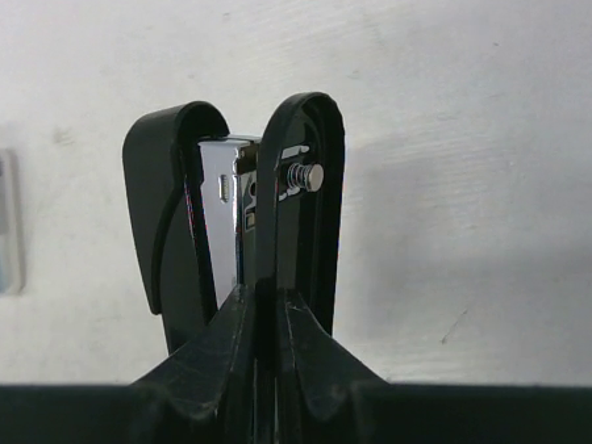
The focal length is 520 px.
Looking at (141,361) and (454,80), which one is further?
(141,361)

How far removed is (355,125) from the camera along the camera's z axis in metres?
0.27

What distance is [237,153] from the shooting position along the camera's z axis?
141 millimetres

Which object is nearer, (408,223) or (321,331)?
(321,331)

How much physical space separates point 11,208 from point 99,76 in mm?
115

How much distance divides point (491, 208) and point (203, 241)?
15.6 cm

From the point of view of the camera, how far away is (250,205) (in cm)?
14.6

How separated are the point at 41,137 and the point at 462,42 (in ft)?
0.90

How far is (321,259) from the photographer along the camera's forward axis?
15.4cm

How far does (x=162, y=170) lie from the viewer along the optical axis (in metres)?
0.14

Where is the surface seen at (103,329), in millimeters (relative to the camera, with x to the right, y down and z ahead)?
(-128, 71, 337)

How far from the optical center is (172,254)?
15.4 cm

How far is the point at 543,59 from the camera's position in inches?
9.44

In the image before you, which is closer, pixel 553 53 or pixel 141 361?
pixel 553 53

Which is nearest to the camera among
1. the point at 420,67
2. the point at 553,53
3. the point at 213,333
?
the point at 213,333

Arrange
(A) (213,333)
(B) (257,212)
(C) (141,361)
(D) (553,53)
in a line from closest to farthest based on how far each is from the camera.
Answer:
(A) (213,333) < (B) (257,212) < (D) (553,53) < (C) (141,361)

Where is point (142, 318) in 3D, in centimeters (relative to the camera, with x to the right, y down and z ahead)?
(-9.8, 6.2, 32.5)

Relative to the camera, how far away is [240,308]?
0.400ft

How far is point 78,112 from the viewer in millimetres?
338

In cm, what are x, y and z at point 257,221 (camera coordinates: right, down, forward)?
(-1.0, 0.0, 12.9)

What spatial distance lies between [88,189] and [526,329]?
27.1 cm

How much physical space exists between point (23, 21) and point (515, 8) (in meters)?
0.31

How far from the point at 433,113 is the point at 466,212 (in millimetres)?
51
